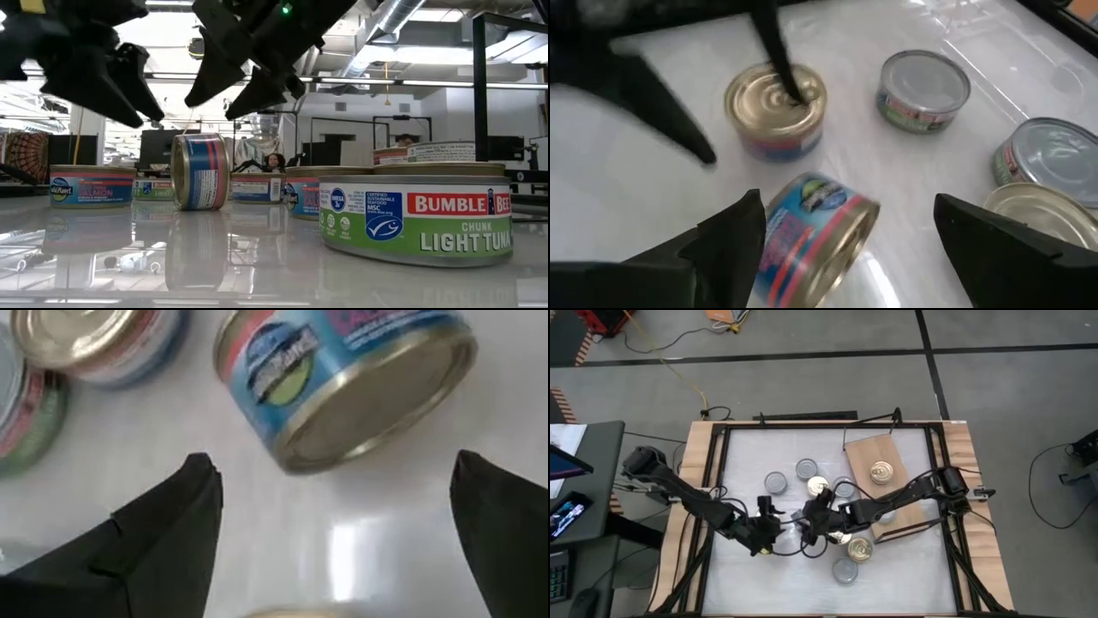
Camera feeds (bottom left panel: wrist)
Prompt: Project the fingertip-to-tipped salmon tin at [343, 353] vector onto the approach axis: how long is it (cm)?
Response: 3.9 centimeters.

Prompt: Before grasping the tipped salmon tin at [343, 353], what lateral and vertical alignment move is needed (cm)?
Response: 0.5 centimeters right and 1.9 centimeters up.

